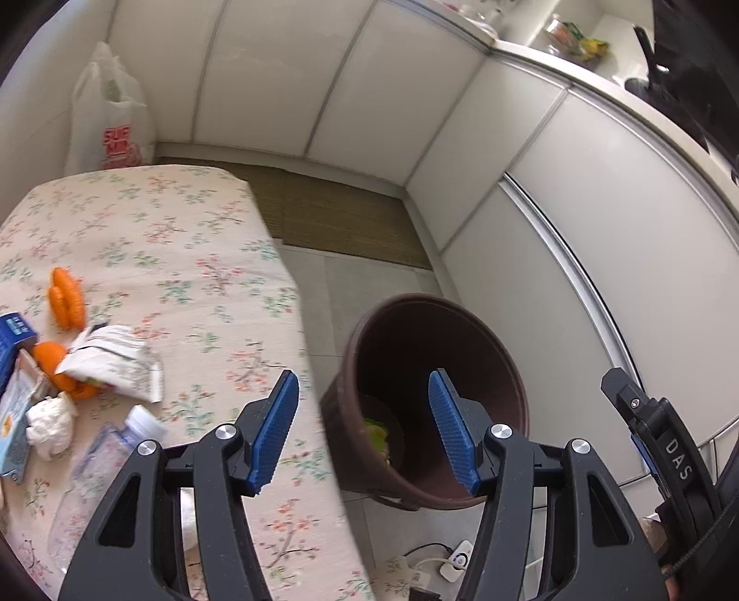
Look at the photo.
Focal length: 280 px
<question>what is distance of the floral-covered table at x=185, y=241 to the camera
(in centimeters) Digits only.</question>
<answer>29.3</answer>
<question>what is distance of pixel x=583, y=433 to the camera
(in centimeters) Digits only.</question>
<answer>36.6</answer>
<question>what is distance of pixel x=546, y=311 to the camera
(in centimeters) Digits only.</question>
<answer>49.2</answer>
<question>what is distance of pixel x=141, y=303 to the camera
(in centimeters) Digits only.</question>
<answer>22.7</answer>
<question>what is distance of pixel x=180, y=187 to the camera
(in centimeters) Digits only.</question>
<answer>34.1</answer>
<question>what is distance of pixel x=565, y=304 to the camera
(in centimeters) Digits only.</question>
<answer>45.2</answer>
